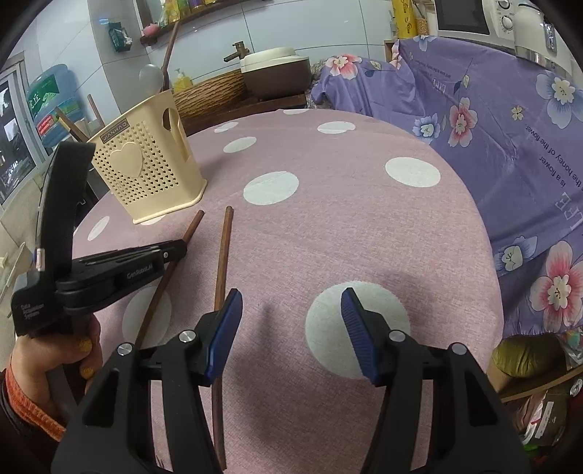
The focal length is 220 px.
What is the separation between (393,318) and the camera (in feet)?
0.423

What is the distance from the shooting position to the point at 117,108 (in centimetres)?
65.5

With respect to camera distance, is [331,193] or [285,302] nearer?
[285,302]

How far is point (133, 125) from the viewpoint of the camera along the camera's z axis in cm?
18.4

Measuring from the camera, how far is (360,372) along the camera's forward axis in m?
0.111

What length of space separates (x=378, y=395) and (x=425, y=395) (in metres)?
0.030

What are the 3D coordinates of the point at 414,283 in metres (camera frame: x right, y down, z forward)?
(0.090, 0.035, 0.143)

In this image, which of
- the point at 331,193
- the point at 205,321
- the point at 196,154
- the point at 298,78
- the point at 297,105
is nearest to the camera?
the point at 205,321

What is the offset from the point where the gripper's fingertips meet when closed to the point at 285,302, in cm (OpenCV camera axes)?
(-0.5, 1.2, 2.9)

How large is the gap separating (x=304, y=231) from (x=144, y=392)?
17.5 centimetres

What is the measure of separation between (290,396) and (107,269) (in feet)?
0.424

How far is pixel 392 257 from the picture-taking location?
163 millimetres

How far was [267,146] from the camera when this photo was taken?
361mm

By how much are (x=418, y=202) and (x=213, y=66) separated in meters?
1.233

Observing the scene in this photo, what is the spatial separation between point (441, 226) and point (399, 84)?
73.3 cm

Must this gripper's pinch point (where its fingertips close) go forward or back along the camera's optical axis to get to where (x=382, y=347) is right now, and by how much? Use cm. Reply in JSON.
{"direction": "back", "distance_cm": 5.6}

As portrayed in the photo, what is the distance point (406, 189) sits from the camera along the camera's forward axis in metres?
0.215

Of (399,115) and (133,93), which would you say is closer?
(399,115)

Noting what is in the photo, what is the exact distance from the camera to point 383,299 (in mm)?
141

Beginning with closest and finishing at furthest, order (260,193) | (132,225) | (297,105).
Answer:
(260,193), (132,225), (297,105)

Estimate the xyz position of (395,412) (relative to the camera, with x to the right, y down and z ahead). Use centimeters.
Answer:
(2.8, 4.8, 4.2)

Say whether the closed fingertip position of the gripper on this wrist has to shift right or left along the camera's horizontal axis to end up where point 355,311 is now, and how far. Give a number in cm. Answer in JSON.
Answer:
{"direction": "right", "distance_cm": 3.0}

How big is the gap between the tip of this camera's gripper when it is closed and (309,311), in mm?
28

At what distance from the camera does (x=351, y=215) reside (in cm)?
20.4

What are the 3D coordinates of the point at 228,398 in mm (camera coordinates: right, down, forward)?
(-40, 106, 113)

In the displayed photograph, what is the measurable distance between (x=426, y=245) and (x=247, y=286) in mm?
151

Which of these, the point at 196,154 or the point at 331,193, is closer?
the point at 331,193
